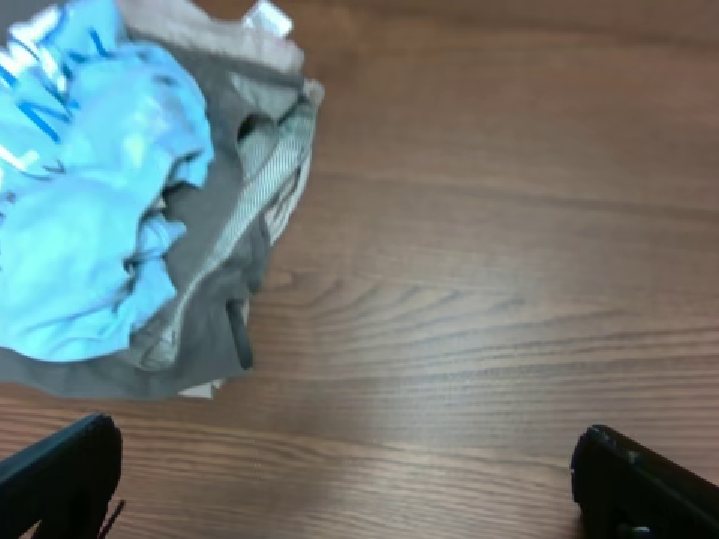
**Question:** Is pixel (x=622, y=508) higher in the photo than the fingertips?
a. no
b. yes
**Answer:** a

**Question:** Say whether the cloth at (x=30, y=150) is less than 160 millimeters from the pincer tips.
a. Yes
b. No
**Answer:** b

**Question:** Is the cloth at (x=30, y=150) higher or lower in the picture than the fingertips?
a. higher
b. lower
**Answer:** a

